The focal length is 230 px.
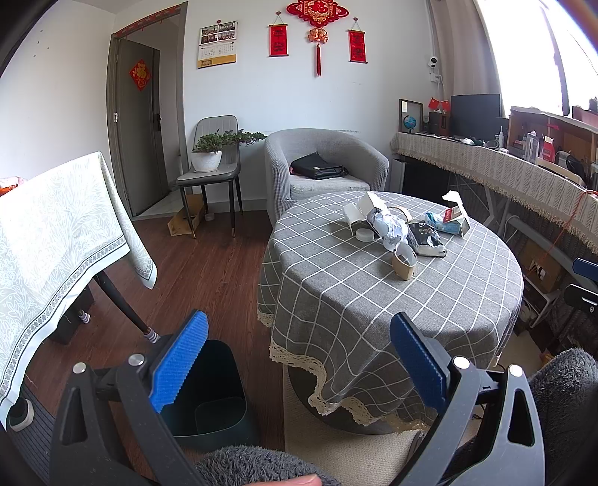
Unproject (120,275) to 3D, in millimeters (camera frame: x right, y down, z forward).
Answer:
(-1106, 172, 1118)

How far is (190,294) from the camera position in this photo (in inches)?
39.72

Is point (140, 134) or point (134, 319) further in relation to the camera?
point (140, 134)

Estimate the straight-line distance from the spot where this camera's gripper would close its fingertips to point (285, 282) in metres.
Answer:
0.17

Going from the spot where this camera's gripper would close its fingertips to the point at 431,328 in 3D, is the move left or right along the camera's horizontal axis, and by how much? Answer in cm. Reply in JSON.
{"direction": "right", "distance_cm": 13.9}

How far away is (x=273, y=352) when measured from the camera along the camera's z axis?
32.8 centimetres

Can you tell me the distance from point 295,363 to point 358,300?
0.15m

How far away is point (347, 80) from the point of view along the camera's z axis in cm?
142.5

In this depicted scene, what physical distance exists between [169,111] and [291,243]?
9.461ft

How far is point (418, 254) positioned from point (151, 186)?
9.218 ft

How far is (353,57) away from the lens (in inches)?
51.64

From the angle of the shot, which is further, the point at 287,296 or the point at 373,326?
the point at 287,296

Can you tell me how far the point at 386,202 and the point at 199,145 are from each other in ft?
4.02

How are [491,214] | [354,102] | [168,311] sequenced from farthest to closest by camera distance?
[354,102], [491,214], [168,311]

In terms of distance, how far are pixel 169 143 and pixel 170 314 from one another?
240.3 centimetres

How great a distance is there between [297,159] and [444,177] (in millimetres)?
1211

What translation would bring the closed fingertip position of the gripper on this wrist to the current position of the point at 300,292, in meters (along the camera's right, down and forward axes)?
(0.004, 0.019, 0.145)

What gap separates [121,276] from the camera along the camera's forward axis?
110.4cm

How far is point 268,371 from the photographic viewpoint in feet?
2.23

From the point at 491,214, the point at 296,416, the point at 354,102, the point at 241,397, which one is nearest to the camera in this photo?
the point at 296,416

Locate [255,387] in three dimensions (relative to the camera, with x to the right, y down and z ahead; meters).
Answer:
(-0.130, 0.442, 0.624)

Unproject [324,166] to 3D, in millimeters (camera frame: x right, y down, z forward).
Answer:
(179, -535, 1438)

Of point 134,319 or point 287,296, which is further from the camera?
point 134,319

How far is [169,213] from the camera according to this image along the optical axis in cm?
197.3

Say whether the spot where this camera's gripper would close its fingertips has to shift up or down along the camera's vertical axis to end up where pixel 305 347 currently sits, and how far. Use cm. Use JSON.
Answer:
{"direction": "down", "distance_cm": 10.3}

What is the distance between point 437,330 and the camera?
194 mm

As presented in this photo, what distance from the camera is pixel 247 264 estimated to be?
122.9cm
